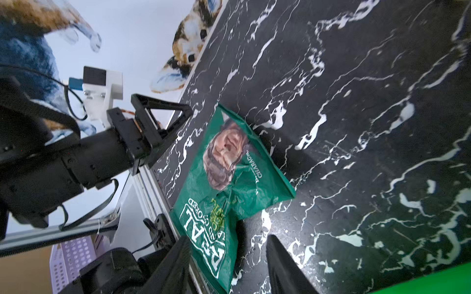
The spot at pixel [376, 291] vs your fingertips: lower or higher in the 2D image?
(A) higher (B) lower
B
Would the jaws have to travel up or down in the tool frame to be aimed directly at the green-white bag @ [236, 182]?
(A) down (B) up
A
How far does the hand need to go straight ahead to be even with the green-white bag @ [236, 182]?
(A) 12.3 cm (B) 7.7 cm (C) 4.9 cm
A
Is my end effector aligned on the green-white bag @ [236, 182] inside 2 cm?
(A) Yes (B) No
B
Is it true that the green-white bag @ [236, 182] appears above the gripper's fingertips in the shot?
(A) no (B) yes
B
